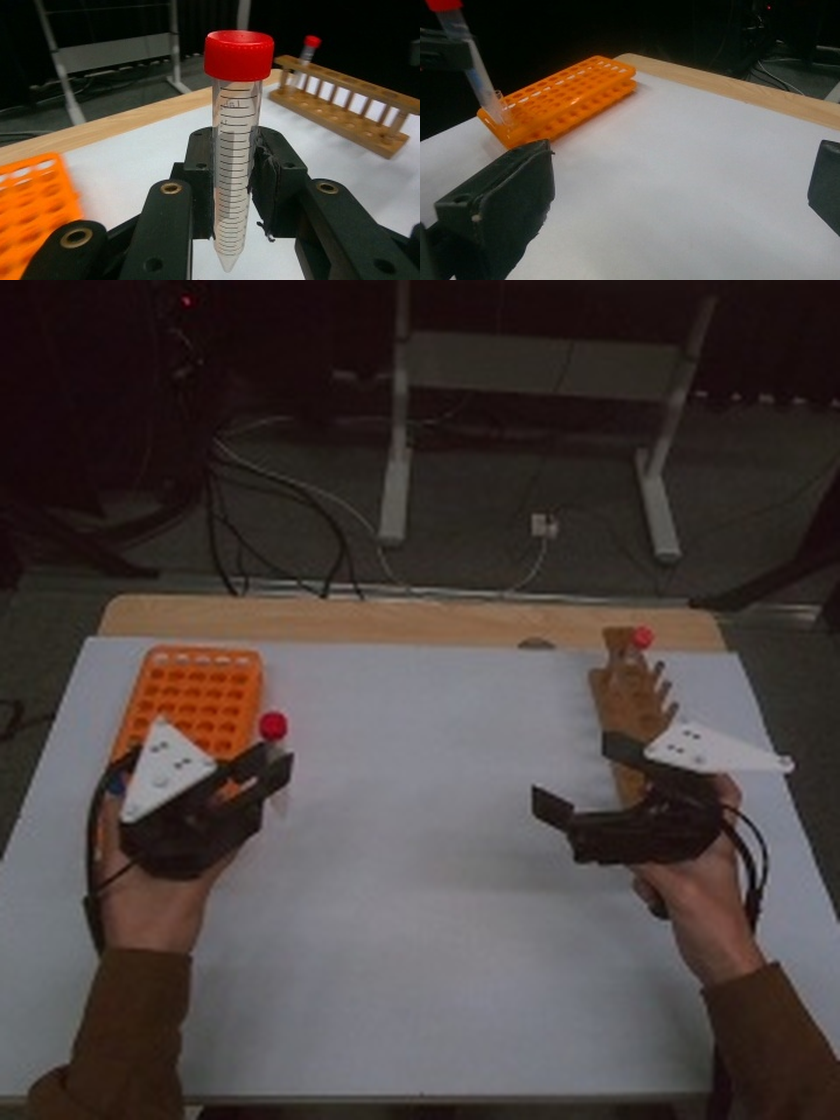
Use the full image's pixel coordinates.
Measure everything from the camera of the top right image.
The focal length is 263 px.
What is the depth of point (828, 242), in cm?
23.1
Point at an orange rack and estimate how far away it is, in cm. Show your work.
Pixel: (564, 93)
Edges: (493, 134), (635, 69)
Span in the image = sqrt((635 - 493)^2 + (134 - 69)^2) = 156 px
Actual span ≈ 24.0 cm
Depth = focal length * actual span / span in the image = 263 * 24.0 / 156 = 40.5 cm
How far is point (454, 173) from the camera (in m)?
0.372
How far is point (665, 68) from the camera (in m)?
0.599
